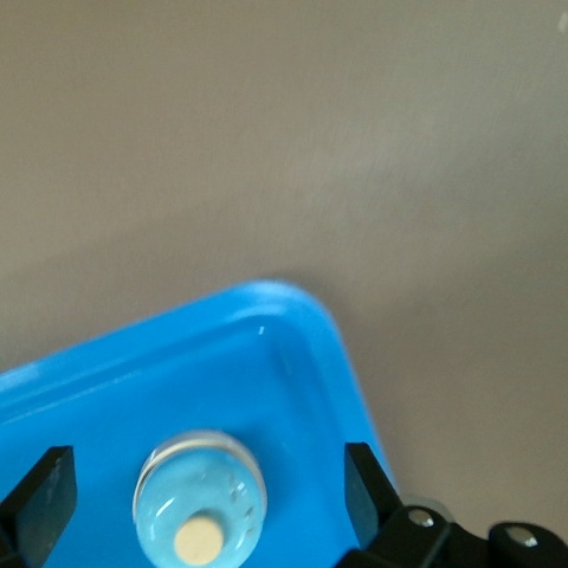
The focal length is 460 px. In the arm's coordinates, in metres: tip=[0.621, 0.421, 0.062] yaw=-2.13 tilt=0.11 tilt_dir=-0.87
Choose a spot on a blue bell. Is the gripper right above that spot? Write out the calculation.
Blue bell: at (202, 488)
Going straight down, the gripper lands at: (212, 403)
Offset right in the picture ≈ -0.004 m
Offset up in the picture ≈ -0.027 m
Picture right, in the arm's axes = (cos(yaw), sin(yaw)) = (cos(-2.13), sin(-2.13)) = (-0.531, -0.848)
Picture up, in the arm's axes = (-sin(yaw), cos(yaw)) = (0.848, -0.531)
Move = offset right × picture right + offset up × picture up = -0.004 × (-0.531, -0.848) + (-0.027) × (0.848, -0.531) = (-0.021, 0.018) m
Goal = tip + move = (0.621, 0.421) + (-0.021, 0.018) = (0.600, 0.439) m
Distance to move = √((-0.021)² + 0.018²) = 0.028 m
Lined up (within 0.02 m)? 0.028 ≥ 0.02, so no
